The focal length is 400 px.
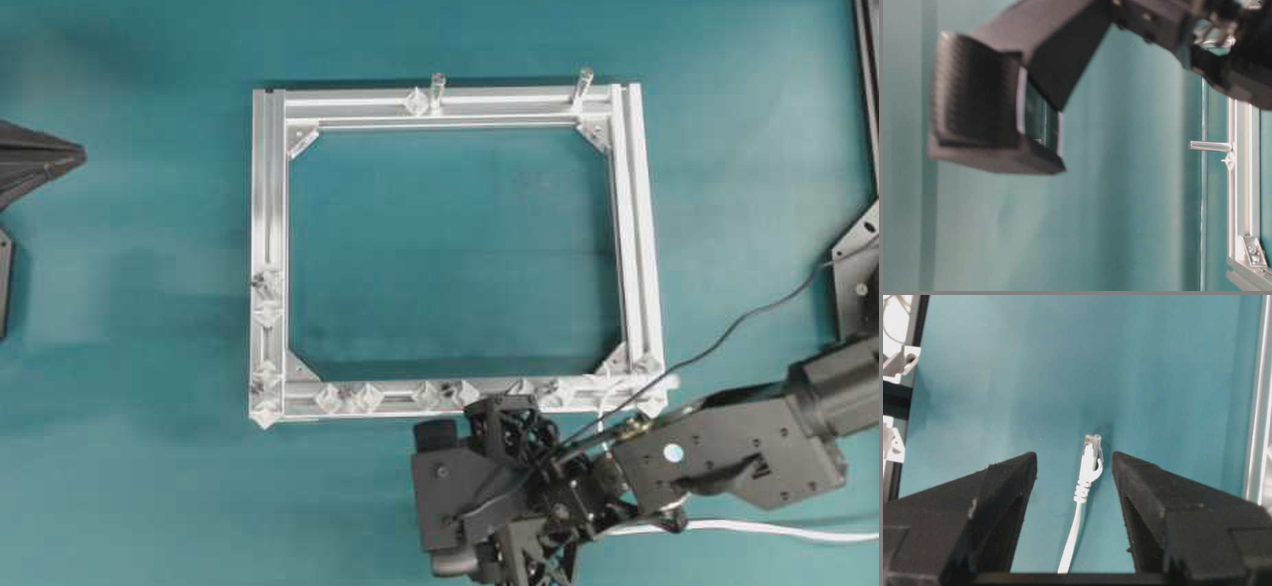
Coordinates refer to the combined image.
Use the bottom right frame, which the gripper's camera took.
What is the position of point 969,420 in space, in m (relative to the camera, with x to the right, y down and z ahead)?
(-0.068, -0.012, 0.249)

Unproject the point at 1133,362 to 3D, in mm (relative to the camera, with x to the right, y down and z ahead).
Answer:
(33, -47, 239)

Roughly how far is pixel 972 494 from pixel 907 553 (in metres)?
0.03

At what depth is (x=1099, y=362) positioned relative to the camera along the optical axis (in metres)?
0.24

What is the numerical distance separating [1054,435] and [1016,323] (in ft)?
0.25

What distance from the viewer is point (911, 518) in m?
0.08

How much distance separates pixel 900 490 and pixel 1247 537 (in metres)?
0.23

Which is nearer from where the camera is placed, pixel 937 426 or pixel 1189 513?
pixel 1189 513

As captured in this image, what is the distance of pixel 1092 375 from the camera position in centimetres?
24.2

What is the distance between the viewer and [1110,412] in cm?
23.8

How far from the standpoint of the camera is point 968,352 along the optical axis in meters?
0.25

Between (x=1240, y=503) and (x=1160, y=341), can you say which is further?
(x=1160, y=341)

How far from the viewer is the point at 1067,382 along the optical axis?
24.3 centimetres

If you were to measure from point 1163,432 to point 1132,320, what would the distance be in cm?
7.1

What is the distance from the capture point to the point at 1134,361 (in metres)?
0.24

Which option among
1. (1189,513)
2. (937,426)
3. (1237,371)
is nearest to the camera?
(1189,513)

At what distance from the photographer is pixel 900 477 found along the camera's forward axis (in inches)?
10.29
